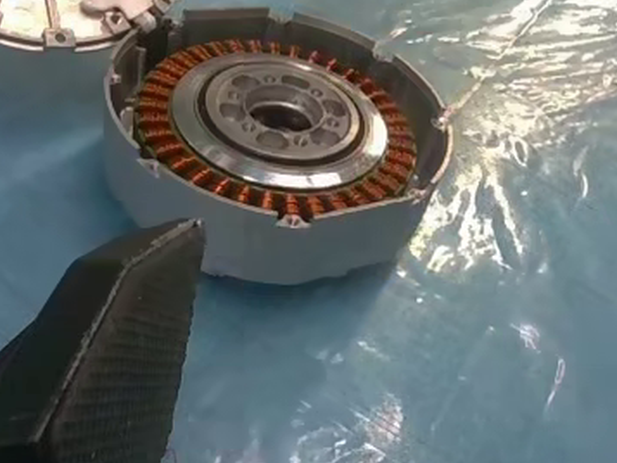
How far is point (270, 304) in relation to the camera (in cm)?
18.4

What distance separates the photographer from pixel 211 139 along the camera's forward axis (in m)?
0.176

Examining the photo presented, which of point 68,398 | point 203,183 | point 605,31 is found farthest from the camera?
point 605,31

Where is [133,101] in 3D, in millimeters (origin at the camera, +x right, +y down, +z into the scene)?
(-47, -35, 184)

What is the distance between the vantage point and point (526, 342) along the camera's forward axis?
196 mm

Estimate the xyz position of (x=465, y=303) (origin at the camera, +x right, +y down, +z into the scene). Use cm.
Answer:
(4.7, 2.2, 20.1)

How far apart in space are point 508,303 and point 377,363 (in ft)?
0.169

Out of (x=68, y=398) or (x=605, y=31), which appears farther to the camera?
(x=605, y=31)

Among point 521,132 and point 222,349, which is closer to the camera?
point 222,349

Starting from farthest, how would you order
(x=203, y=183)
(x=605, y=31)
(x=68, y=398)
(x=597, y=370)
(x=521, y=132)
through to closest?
(x=605, y=31) > (x=521, y=132) > (x=597, y=370) > (x=203, y=183) > (x=68, y=398)

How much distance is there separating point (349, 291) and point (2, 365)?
5.19 inches

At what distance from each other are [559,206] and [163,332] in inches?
7.57

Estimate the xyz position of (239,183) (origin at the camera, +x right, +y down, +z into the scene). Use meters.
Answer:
(-0.017, -0.012, 0.169)

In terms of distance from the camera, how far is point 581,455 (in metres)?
0.174

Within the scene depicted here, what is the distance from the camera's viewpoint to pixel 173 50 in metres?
0.204

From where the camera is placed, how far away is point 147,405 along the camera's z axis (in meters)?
0.084

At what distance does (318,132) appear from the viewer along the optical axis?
0.619 feet

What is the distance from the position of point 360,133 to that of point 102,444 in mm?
136

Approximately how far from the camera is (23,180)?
195mm

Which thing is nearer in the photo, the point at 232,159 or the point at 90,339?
the point at 90,339

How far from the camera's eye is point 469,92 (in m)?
0.281
